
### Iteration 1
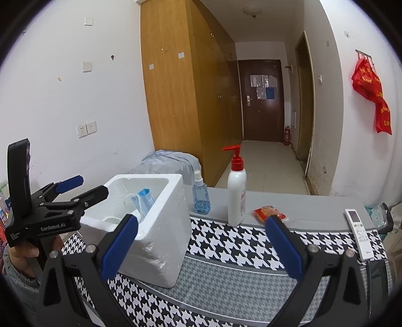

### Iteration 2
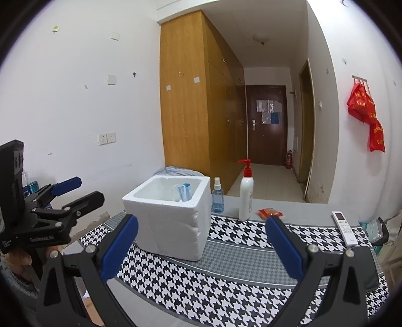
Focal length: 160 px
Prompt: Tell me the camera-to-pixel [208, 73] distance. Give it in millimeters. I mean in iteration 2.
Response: 1407

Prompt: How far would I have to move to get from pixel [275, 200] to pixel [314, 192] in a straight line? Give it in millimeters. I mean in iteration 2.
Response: 612

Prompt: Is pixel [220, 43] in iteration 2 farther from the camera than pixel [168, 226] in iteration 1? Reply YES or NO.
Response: YES

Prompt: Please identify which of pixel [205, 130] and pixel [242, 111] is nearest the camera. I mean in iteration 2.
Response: pixel [205, 130]

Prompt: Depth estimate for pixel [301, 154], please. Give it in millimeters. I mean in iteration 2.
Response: 2393

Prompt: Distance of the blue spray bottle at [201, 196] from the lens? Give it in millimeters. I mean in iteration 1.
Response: 409

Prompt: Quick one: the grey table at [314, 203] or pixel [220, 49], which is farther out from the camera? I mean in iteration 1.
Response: pixel [220, 49]

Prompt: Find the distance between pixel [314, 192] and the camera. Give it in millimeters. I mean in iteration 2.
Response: 1529

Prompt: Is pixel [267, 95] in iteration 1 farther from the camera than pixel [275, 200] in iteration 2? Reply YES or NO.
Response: YES

